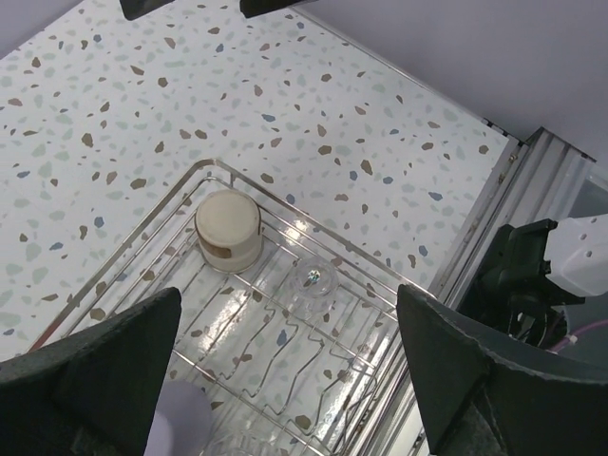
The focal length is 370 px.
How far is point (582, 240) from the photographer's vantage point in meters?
0.329

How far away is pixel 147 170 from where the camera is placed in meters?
0.511

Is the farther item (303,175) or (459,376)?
(303,175)

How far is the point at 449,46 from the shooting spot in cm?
58.0

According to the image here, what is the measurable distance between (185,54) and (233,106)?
0.125 metres

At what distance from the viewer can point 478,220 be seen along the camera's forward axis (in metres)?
0.539

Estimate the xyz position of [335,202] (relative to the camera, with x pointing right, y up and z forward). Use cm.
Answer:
(3.6, 4.0, 52.4)

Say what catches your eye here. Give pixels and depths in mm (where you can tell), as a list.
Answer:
- clear cup [312, 282]
- dish rack [142, 224]
- short brown cup [228, 229]: 375 mm

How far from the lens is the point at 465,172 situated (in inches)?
22.17

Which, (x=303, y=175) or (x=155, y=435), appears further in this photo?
(x=303, y=175)

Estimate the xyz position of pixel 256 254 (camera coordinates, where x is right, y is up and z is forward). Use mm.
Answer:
(-63, -27, 433)

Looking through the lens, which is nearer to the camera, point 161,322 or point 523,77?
point 161,322

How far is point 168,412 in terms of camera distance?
11.83 inches

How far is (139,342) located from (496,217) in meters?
0.542

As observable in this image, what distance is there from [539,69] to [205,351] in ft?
1.966

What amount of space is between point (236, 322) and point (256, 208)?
0.155m

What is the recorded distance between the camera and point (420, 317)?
11.9 cm

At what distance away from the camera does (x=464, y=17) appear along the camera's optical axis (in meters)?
0.535
